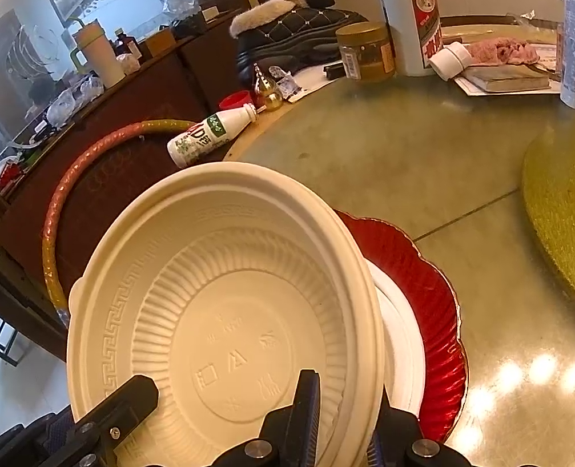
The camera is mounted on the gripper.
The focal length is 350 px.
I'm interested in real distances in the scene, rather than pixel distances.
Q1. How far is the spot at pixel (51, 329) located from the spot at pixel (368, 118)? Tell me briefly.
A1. The distance is about 1209 mm.

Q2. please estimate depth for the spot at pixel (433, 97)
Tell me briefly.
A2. Roughly 410 mm from the viewpoint.

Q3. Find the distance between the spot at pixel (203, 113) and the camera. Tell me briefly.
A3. Approximately 1367 mm.

